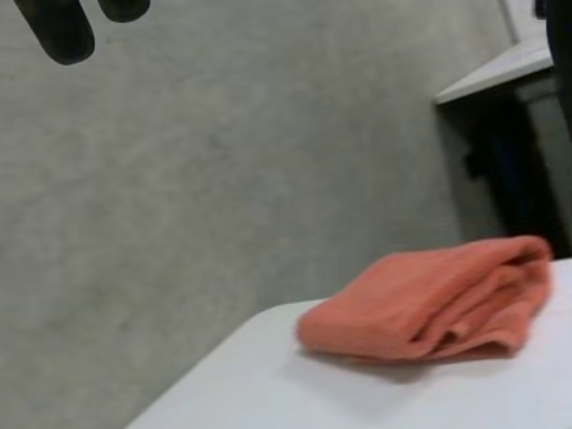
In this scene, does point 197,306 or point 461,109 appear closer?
point 197,306

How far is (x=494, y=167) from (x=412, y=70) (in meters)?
0.406

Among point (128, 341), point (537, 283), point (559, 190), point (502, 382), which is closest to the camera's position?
point (502, 382)

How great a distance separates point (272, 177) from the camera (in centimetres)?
107.1

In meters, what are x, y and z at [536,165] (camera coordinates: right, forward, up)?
(0.720, 1.695, 0.141)

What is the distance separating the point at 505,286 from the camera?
0.601m

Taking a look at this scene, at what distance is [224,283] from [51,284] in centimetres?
28.6

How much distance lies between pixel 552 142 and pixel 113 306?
4.143 feet

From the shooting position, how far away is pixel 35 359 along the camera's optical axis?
681 mm

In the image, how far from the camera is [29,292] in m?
0.689

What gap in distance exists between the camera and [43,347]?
0.690 metres

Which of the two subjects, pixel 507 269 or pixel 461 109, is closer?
pixel 507 269

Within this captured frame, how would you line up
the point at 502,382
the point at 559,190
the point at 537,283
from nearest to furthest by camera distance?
1. the point at 502,382
2. the point at 537,283
3. the point at 559,190

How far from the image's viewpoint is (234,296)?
940 millimetres

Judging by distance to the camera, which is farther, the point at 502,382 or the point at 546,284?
the point at 546,284

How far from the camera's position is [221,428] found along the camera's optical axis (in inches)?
25.10

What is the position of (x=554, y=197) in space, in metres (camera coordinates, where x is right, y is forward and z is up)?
(0.740, 1.623, 0.046)

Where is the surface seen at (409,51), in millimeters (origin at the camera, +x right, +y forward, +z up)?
(344, 1642, 454)

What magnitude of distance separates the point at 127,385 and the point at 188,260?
0.649ft

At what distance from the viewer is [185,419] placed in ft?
2.300

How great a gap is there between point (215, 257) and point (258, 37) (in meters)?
0.444

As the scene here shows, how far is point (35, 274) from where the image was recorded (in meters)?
0.699

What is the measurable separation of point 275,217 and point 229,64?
0.278 m
